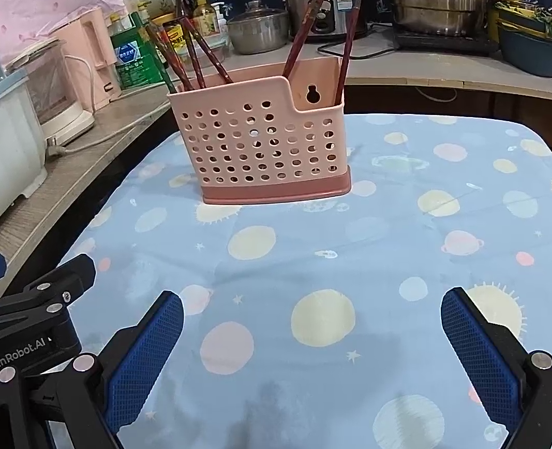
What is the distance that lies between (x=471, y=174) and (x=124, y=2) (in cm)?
119.4

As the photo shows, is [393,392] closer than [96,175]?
Yes

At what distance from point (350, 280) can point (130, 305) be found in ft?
0.73

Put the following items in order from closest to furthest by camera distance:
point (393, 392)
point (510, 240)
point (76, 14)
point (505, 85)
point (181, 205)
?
point (393, 392), point (510, 240), point (181, 205), point (505, 85), point (76, 14)

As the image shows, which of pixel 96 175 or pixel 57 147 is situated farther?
pixel 57 147

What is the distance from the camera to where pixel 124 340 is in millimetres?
76

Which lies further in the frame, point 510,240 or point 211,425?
point 510,240

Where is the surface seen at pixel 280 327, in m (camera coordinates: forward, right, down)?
(0.255, 0.002, 0.085)

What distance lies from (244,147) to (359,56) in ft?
1.69

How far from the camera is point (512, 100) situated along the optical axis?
0.56 m

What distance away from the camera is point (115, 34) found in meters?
0.63

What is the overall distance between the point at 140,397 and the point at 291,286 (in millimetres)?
218

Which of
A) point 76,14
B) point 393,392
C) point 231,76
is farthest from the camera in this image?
point 76,14

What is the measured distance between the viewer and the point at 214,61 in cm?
33.2

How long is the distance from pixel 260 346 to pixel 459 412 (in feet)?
0.53

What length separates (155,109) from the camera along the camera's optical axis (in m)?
0.55

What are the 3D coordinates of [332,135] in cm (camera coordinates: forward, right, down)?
(31.8, 5.7, -9.1)

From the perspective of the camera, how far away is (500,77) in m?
0.50

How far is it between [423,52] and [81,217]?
818mm

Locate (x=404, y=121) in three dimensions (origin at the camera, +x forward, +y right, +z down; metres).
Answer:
(0.461, 0.202, -0.162)

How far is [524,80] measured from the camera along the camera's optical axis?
48.6cm

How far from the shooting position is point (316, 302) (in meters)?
0.27

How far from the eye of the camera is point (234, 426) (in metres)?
0.20
